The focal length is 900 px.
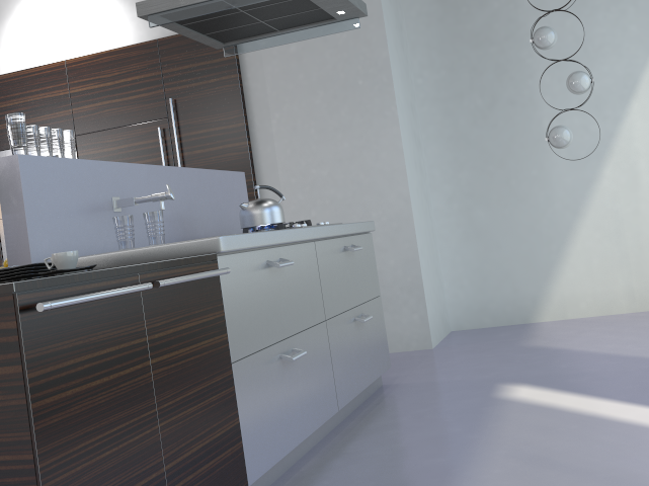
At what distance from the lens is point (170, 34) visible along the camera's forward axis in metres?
6.63

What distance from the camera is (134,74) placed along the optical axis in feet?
21.9

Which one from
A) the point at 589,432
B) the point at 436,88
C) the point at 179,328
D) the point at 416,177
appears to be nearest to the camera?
the point at 179,328

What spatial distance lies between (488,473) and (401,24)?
4481 mm

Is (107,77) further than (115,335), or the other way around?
(107,77)

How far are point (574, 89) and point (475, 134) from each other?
41.2 inches

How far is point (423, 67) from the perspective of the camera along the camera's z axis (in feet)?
22.9

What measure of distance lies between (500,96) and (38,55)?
3.62 metres

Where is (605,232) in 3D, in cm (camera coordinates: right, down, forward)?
(206, -8, 667)

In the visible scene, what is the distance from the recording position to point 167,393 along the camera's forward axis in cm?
249

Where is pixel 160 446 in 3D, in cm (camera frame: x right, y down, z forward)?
(-44, 54, 241)

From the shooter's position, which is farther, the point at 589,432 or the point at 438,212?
the point at 438,212

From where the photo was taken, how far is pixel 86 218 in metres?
3.51

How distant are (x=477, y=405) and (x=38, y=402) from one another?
8.61 feet

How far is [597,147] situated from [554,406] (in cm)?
323

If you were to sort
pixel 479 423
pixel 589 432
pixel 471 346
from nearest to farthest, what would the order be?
pixel 589 432, pixel 479 423, pixel 471 346

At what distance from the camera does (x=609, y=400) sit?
12.8ft

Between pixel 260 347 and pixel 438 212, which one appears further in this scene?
pixel 438 212

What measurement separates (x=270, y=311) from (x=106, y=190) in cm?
91

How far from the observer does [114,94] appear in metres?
6.72

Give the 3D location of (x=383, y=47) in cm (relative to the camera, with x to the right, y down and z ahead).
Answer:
(41, -136, 619)

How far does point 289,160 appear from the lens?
21.1ft

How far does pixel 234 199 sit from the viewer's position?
16.5 feet
